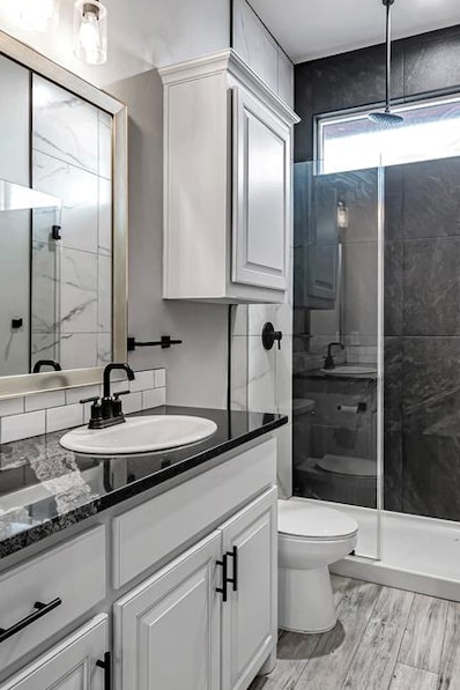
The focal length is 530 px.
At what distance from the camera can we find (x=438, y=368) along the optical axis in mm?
3008

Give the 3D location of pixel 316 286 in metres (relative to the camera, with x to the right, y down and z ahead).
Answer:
(0.49, -0.34, 2.96)

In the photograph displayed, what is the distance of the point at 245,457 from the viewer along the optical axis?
1.65 m

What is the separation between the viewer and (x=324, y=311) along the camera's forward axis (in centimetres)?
294

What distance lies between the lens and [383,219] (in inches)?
114

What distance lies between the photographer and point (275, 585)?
1892 millimetres

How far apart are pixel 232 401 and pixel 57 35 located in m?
1.65

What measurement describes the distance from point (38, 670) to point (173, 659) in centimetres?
45

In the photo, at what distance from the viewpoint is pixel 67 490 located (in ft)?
3.57

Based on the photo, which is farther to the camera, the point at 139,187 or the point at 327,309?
the point at 327,309

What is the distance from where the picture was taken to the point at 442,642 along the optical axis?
2.07 m

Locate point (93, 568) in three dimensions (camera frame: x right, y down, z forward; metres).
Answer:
(-0.26, 0.43, 1.06)

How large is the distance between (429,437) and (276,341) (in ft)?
3.47

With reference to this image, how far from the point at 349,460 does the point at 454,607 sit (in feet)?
2.81

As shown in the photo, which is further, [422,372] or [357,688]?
[422,372]

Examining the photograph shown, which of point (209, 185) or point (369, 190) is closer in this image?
point (209, 185)

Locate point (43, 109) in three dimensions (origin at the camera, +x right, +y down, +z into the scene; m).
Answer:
(-0.53, -0.68, 1.55)

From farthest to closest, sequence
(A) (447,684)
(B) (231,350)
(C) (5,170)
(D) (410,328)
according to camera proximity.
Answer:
(D) (410,328) → (B) (231,350) → (A) (447,684) → (C) (5,170)

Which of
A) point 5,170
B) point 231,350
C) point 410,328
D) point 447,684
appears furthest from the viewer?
point 410,328

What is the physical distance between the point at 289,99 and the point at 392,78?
0.65 m

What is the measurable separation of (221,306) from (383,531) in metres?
1.58

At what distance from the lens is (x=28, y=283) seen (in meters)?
1.52

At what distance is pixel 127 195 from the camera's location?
1.90 meters
